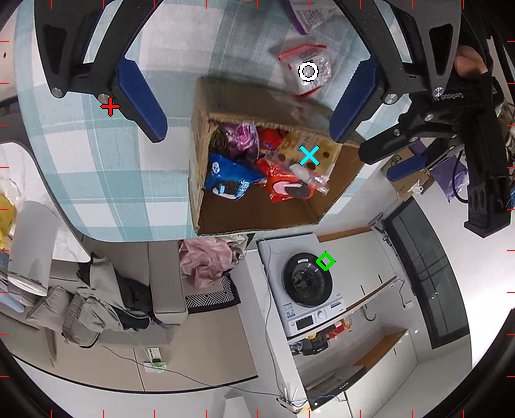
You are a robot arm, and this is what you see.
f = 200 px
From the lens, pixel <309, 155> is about 205mm away.
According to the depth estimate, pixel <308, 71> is 199mm from the camera.
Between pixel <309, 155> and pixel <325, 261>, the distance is 2116mm.
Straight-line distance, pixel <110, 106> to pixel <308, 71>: 251mm.
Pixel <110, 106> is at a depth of 186mm.
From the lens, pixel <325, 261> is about 2005mm away.
